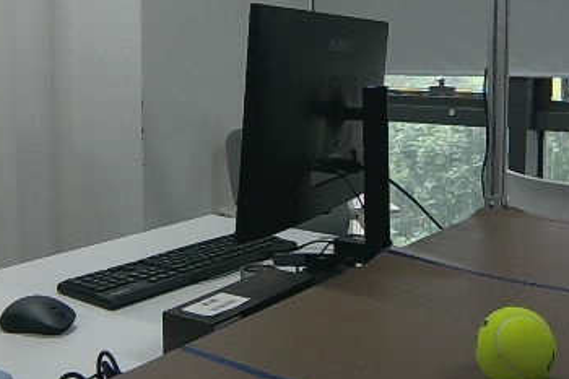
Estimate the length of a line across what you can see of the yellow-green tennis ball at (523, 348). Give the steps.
True size ≈ 6.4 cm
Opposite edges: (477, 341), (554, 354)
Size in the image = √((554 - 477)² + (354 - 341)²) = 78 px
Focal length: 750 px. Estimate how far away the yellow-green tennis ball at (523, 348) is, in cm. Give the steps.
Depth = focal length · true size / size in the image = 750 · 6.4 / 78 = 61.5 cm
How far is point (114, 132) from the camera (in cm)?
243.4
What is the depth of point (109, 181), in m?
2.46
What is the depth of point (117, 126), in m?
2.43
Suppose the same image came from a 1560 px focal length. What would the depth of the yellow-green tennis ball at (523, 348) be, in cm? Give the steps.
Depth = focal length · true size / size in the image = 1560 · 6.4 / 78 = 128.0 cm
